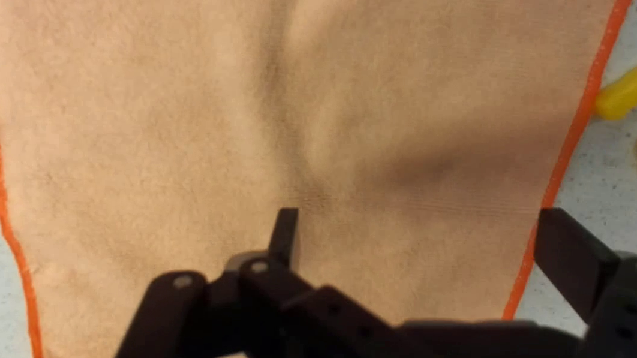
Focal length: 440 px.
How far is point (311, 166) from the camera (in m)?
0.21
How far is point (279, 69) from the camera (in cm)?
19.2
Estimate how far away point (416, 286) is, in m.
0.25
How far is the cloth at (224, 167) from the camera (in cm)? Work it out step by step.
Real size ≈ 26.7 cm
Edges: (1, 167), (555, 167)
Apparent size = 555 − 1 = 554 px
Distance from the camera = focal length × real size ÷ apparent size = 440 × 26.7 ÷ 554 = 21.2 cm
